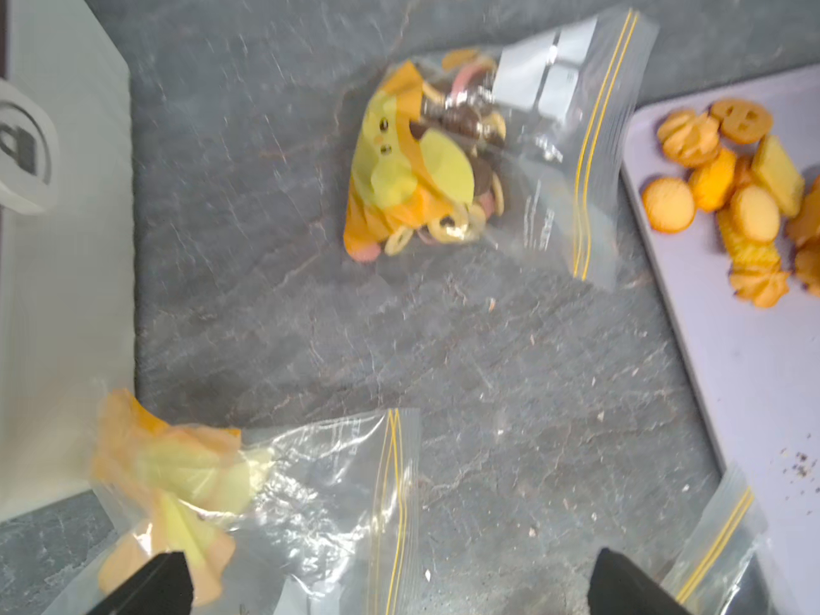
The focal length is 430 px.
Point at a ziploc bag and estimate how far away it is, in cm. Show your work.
Position in the image: (492, 128)
Edge pixels: (362, 120), (619, 148)
Size in pixels = sqrt((619 - 362)^2 + (148 - 120)^2) = 259 px
True size: about 17.3 cm
Depth = focal length * true size / size in pixels = 430 * 17.3 / 259 = 28.7 cm
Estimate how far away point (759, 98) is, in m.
0.35
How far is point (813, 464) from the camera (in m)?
0.31
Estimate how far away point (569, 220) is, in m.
0.26
